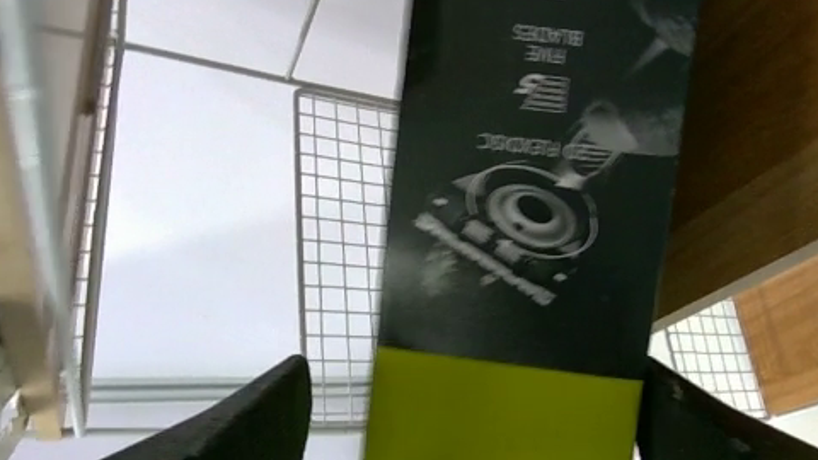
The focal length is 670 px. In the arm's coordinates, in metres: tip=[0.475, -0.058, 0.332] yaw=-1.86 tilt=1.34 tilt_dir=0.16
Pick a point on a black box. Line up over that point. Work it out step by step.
Black box: at (530, 172)
Going straight down, the gripper lands at: (692, 374)
Gap right in the picture ≈ 0.036 m, ignoring height (the point only appears left of the landing spot because of the viewpoint)
Gap up in the picture ≈ 0.033 m
Picture right, in the arm's axes = (cos(yaw), sin(yaw)) = (cos(-1.86), sin(-1.86)) = (-0.285, -0.958)
Picture up, in the arm's axes = (-sin(yaw), cos(yaw)) = (0.958, -0.285)
Move = gap right × picture right + gap up × picture up = 0.036 × (-0.285, -0.958) + 0.033 × (0.958, -0.285) = (0.021, -0.044) m
New position = tip + move = (0.475, -0.058) + (0.021, -0.044) = (0.496, -0.102) m
Distance to move = √(0.021² + (-0.044)²) = 0.049 m
Lined up before the move (within 0.02 m)? 0.049 ≥ 0.02, so no
